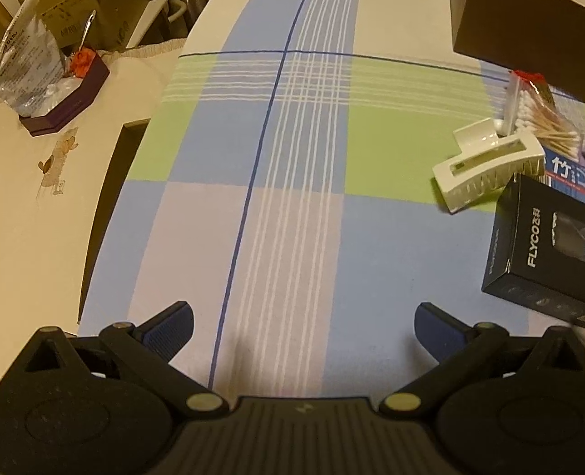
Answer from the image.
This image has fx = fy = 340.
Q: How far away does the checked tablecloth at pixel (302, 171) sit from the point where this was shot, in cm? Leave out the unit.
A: 27.4
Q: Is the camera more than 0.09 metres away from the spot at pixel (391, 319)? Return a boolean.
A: true
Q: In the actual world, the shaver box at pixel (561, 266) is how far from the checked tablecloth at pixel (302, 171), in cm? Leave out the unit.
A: 21.3
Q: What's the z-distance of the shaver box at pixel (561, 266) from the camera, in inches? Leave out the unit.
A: 6.9
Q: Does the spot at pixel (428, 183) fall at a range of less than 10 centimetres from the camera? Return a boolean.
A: false
